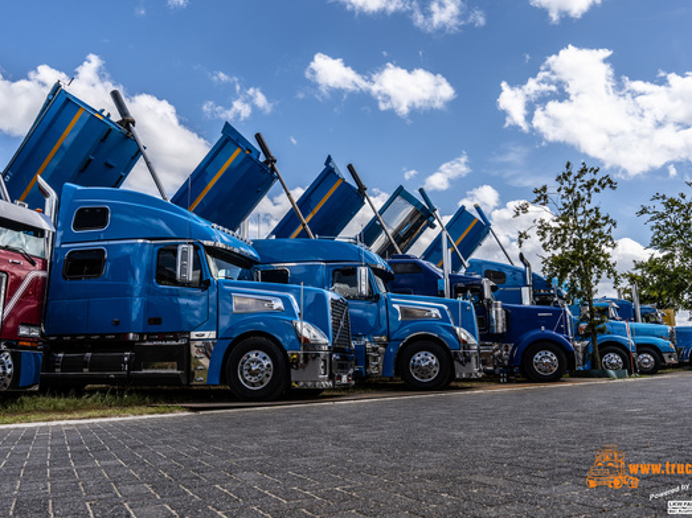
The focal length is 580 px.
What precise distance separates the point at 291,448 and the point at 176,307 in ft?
17.9

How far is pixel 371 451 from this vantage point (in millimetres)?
3948

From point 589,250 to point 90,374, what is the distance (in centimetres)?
1394

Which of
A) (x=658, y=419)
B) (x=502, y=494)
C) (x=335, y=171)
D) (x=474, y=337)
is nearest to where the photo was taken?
(x=502, y=494)

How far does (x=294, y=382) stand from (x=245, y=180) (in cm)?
534

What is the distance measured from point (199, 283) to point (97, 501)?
6588mm

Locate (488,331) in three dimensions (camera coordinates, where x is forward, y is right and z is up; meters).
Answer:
(12.60, 3.14, -1.59)

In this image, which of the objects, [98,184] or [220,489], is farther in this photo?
[98,184]

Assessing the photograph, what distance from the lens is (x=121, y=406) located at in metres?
8.46

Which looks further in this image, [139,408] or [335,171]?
[335,171]

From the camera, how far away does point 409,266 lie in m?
13.6

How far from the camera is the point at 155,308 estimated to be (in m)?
9.15

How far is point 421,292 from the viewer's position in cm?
1331

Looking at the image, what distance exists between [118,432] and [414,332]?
21.2ft

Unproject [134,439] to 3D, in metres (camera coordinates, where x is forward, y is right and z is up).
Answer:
(5.02, -1.84, -1.57)

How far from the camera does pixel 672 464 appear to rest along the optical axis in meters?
3.15

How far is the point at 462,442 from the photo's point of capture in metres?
4.23

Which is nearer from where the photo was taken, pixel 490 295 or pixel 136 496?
pixel 136 496

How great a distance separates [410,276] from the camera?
13.5 meters

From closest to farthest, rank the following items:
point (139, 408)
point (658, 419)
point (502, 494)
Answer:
point (502, 494)
point (658, 419)
point (139, 408)

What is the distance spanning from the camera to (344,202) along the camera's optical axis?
15.0m

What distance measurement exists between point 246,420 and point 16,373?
4.06 m

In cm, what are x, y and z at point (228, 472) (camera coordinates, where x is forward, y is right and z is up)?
(333, -68, -124)
